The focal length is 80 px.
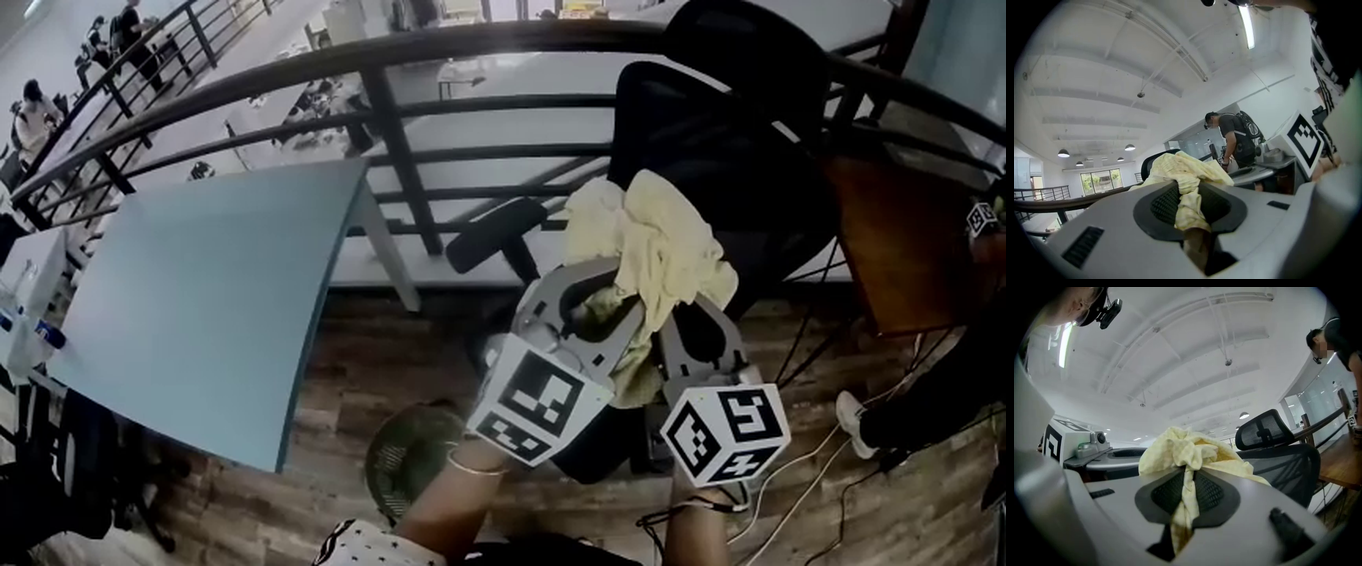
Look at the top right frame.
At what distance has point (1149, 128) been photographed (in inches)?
177.43

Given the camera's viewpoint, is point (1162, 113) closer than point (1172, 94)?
No

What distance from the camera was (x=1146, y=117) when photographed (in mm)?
3830

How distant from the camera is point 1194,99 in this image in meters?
2.834

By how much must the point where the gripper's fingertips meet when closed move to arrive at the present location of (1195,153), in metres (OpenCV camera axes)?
(0.506, 0.907, 4.788)

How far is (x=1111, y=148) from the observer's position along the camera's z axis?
4282 mm

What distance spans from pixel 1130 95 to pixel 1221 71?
3288 millimetres

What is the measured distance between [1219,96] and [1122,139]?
544.4 centimetres

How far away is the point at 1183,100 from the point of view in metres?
3.088

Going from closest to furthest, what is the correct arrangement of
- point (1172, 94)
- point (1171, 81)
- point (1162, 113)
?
point (1171, 81)
point (1172, 94)
point (1162, 113)

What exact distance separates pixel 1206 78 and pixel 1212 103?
914 mm

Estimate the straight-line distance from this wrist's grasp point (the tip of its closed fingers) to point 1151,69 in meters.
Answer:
2.830

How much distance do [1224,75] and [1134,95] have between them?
10.409 feet

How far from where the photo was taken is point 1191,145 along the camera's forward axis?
16.494 feet

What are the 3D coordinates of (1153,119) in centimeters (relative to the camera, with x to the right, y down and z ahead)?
(-178.8, -99.3, 415.3)

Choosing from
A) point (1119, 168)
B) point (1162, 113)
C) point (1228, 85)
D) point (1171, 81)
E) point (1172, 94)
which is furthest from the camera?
point (1119, 168)

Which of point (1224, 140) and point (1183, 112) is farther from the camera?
point (1224, 140)

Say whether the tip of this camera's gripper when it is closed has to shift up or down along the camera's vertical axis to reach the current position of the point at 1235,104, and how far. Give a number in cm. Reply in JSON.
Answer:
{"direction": "up", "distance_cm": 105.1}

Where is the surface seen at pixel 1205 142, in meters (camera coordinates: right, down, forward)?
(1.028, 0.276, 4.540)

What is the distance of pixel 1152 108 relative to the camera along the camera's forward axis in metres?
3.496

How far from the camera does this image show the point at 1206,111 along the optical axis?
2.593 metres

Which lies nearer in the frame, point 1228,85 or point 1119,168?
point 1228,85

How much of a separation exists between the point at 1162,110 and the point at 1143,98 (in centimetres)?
116.7

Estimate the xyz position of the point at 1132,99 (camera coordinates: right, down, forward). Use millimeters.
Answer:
(-2076, -1431, 2618)

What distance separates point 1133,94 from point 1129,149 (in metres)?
2.525

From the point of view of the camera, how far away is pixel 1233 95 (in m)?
2.085

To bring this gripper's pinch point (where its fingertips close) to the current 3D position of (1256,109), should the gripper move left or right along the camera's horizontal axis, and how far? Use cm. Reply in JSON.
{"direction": "right", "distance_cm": 188.8}
